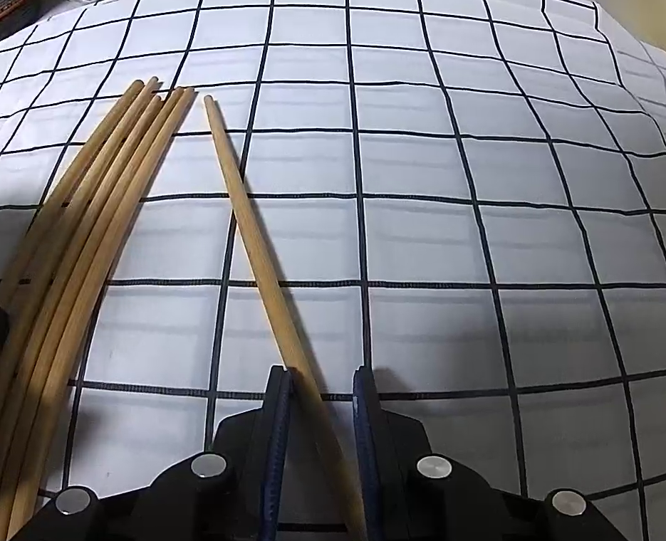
Prompt: how far is the white checked cloth located at <461, 197> from the point at <260, 399> in real life
Response: 10.9cm

Prompt: Depth difference? the white checked cloth located at <461, 197> vs. the point at <70, 480>.
Response: 6.3cm

Prompt: Compute the depth of the point at <351, 498> in camera coordinates.
Response: 10.9cm

Prompt: So how far away from us is the point at <32, 99> in this picture?
Response: 20.7cm

